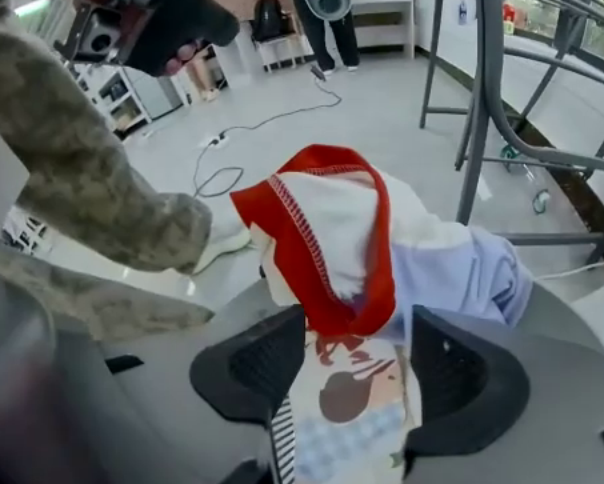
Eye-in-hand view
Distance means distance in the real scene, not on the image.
The estimated distance from the spot at pixel (352,76) to the spot at pixel (390,384) is 184.4 cm.
From the camera, the spot at pixel (352,76) is more distant than the spot at pixel (435,88) by 40.6 cm.
From the viewpoint of this photo, the spot at pixel (390,384) is 29.3 cm away.
The distance between the lens and the spot at pixel (308,103) is 109.7 cm.
The distance separating the spot at pixel (459,36) and the spot at pixel (227,130) is roughly 169.0 cm.
The vector from the spot at pixel (435,88) to the spot at pixel (308,103) has a length of 82.9 cm.
Comparing how far the spot at pixel (227,130) and the spot at pixel (294,326) are from the camera, the nearer is the spot at pixel (294,326).
Relative to the camera, the spot at pixel (459,36) sits at a depth of 62.9 cm.
